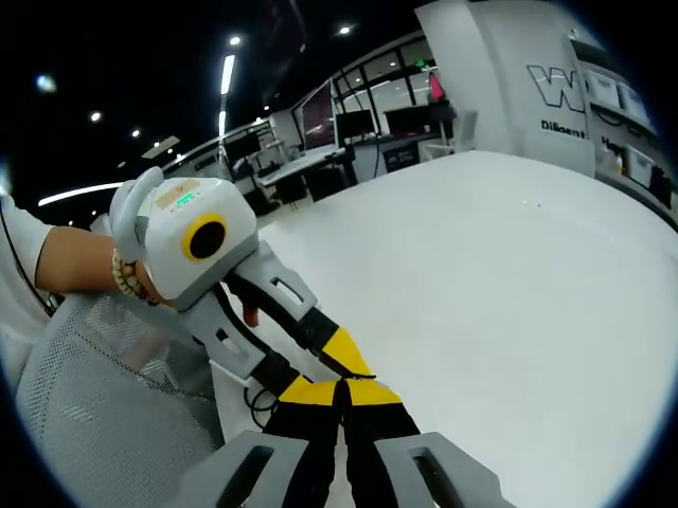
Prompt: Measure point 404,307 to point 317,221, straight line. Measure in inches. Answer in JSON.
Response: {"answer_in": 11.7}

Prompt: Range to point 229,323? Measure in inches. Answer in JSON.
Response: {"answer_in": 4.7}

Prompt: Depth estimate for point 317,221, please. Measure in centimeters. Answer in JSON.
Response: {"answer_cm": 45.2}

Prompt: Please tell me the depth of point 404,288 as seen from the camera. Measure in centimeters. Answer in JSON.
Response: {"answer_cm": 23.2}

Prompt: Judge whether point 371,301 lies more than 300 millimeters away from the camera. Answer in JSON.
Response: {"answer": false}

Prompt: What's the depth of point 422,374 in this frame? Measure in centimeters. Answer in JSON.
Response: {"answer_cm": 15.1}

